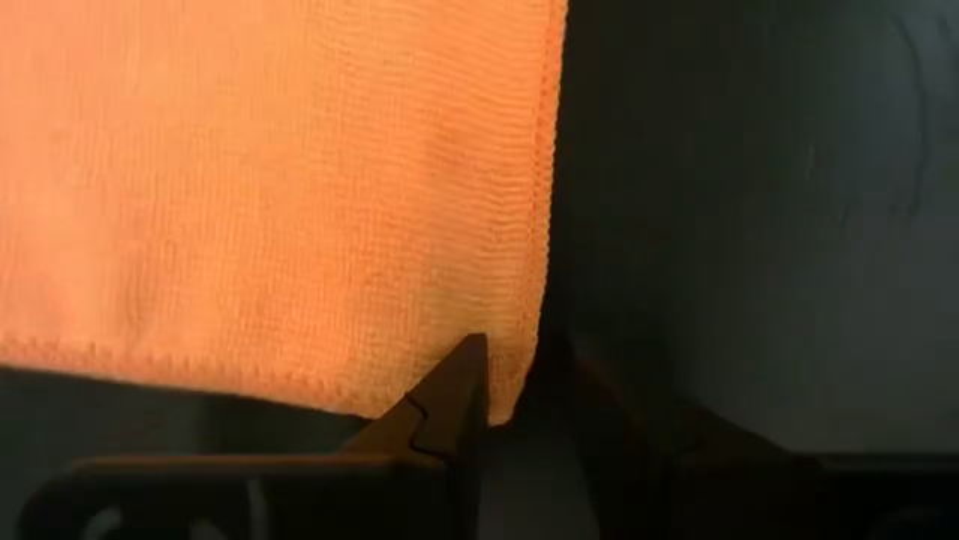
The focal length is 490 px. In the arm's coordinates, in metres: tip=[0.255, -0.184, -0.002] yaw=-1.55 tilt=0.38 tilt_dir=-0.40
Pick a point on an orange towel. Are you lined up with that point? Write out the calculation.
Orange towel: at (277, 155)
Where the gripper would land: (528, 359)
Gap right in the picture ≈ -0.053 m
Gap up in the picture ≈ 0.044 m
Picture right, in the arm's axes = (cos(yaw), sin(yaw)) = (cos(-1.55), sin(-1.55)) = (0.021, -1.000)
Picture up, in the arm's axes = (-sin(yaw), cos(yaw)) = (1.000, 0.021)
Move = gap right · picture right + gap up · picture up = -0.053 · (0.021, -1.000) + 0.044 · (1.000, 0.021) = (0.043, 0.054) m
Target = tip + move = (0.255, -0.184) + (0.043, 0.054) = (0.298, -0.130) m
Length of the move = √(0.043² + 0.054²) = 0.069 m
Lined up (within 0.02 m)? 0.069 ≥ 0.02, so no
